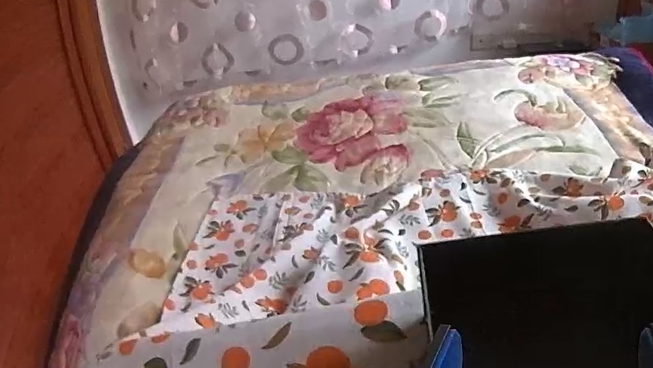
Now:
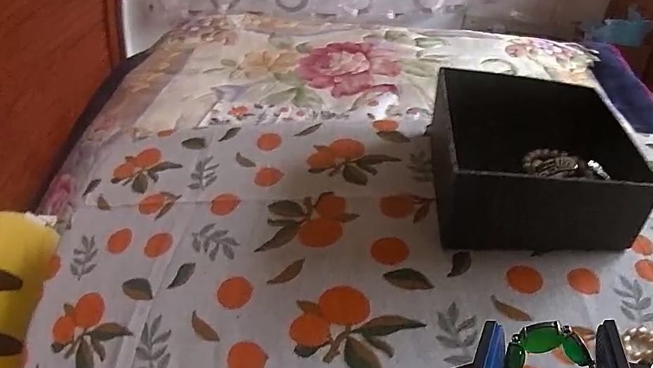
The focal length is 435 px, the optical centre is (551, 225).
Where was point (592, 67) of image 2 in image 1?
[615, 79]
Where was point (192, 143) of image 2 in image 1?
[155, 365]
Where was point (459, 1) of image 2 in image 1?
[462, 23]
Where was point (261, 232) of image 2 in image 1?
out of view
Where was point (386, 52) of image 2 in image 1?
[389, 104]
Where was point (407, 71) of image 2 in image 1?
[414, 124]
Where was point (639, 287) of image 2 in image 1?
out of view
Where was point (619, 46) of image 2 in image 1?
[639, 47]
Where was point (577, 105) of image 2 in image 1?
[623, 249]
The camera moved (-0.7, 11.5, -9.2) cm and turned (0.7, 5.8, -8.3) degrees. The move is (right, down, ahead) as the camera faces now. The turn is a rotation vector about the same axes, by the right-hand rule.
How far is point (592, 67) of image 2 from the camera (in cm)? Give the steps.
Same point in image 1: (615, 79)
Lens distortion: too large to triangulate
Depth ≈ 131.9 cm
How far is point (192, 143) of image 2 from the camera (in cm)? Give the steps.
Same point in image 1: (155, 365)
Lens distortion: too large to triangulate
Depth ≈ 24.1 cm
